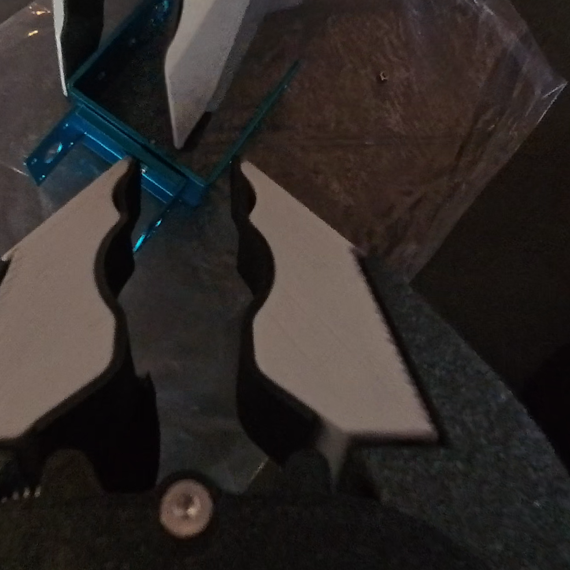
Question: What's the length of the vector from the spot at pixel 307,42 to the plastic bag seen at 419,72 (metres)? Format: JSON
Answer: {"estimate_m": 0.049}

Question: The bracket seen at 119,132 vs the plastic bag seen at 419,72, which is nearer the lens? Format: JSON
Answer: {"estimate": "bracket"}

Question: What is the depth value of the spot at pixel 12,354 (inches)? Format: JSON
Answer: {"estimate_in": 2.7}

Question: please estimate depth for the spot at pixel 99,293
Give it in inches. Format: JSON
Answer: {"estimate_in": 3.2}

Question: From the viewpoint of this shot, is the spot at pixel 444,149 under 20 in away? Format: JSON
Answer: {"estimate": true}

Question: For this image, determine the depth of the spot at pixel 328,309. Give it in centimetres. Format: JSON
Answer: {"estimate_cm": 8.7}

